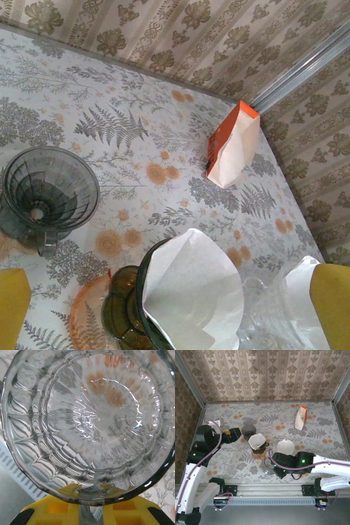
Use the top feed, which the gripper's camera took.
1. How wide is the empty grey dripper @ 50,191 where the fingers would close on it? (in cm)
9.9
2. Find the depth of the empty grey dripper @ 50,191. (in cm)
36.8
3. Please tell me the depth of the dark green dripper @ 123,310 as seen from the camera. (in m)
0.283
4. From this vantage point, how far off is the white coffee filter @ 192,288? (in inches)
11.1
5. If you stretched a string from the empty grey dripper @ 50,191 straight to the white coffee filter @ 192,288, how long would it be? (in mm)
217
